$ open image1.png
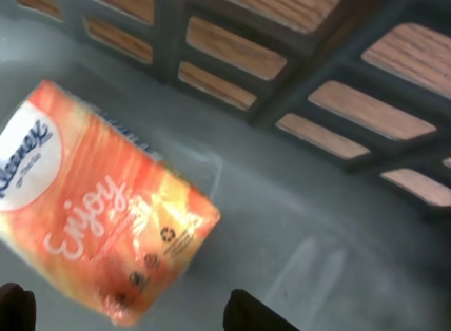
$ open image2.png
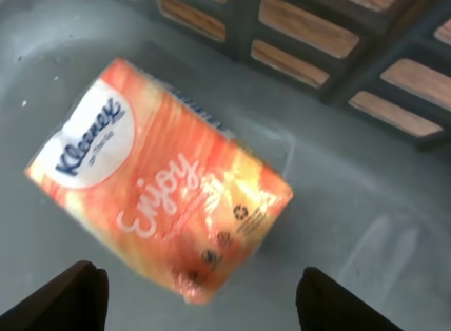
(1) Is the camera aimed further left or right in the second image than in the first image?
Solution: Left
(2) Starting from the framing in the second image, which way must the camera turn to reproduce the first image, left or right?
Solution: Right
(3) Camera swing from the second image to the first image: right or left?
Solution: Right
